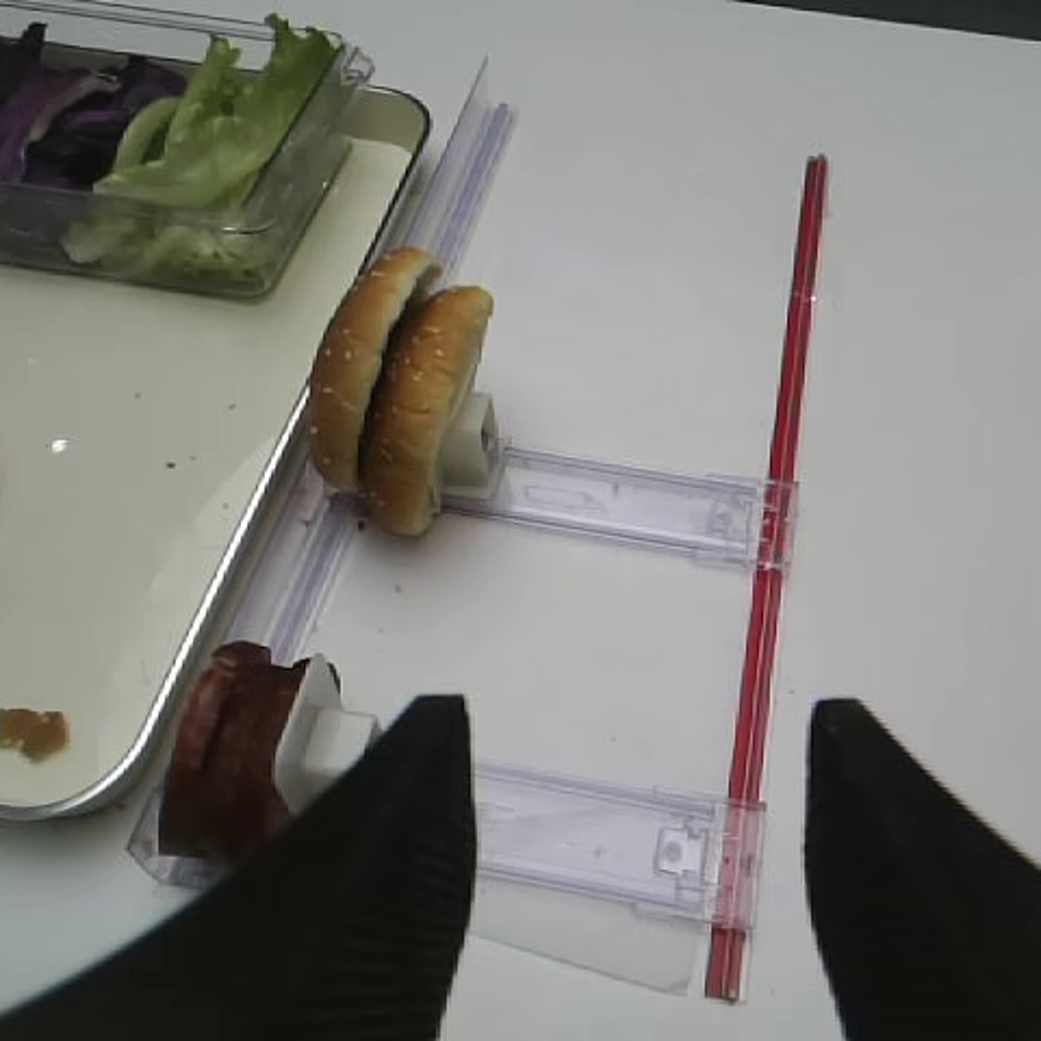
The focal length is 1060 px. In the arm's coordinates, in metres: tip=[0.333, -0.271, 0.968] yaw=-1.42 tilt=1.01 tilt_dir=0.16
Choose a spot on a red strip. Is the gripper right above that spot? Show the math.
Red strip: at (753, 714)
Spot straight below the gripper: below the picture
Gap right in the picture ≈ 0.039 m
Gap up in the picture ≈ 0.107 m
Picture right, in the arm's axes = (cos(yaw), sin(yaw)) = (cos(-1.42), sin(-1.42)) = (0.150, -0.989)
Picture up, in the arm's axes = (-sin(yaw), cos(yaw)) = (0.989, 0.150)
Move = gap right * picture right + gap up * picture up = 0.039 * (0.150, -0.989) + 0.107 * (0.989, 0.150) = (0.112, -0.023) m
Goal = tip + move = (0.333, -0.271) + (0.112, -0.023) = (0.445, -0.294) m
Length of the move = sqrt(0.112^2 + (-0.023)^2) = 0.114 m
Lined up (within 0.02 m)? 0.114 >= 0.02, so no
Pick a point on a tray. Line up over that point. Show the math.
Tray: at (137, 406)
Spot straight below the gripper: below the picture
Gap right in the picture ≈ -0.200 m
Gap up in the picture ≈ 0.233 m
Picture right, in the arm's axes = (cos(yaw), sin(yaw)) = (cos(-1.42), sin(-1.42)) = (0.150, -0.989)
Picture up, in the arm's axes = (-sin(yaw), cos(yaw)) = (0.989, 0.150)
Move = gap right * picture right + gap up * picture up = -0.200 * (0.150, -0.989) + 0.233 * (0.989, 0.150) = (0.200, 0.233) m
Goal = tip + move = (0.333, -0.271) + (0.200, 0.233) = (0.533, -0.038) m
Length of the move = sqrt(0.200^2 + 0.233^2) = 0.307 m
Lined up before moving (within 0.02 m)? 0.307 >= 0.02, so no
